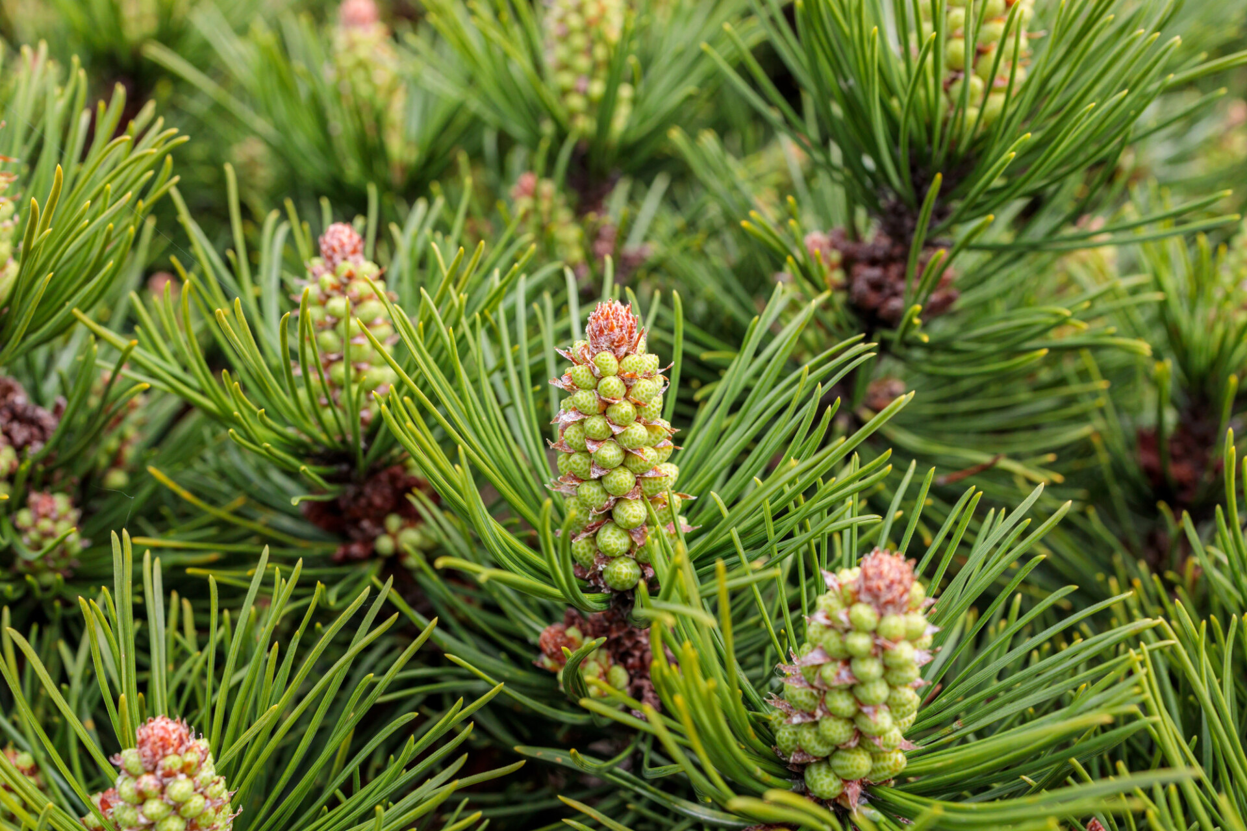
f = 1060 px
Compute the real length of the young green pine cone at (x=615, y=450). I need it in centimetres. Round it.
About 4 cm.

Before I pick it up, is the young green pine cone at (x=615, y=450) wider than 4 cm? True or false?
False.

I'd like the distance from the camera to the young green pine cone at (x=615, y=450). I need it in centimetres. Round it.
About 15 cm.

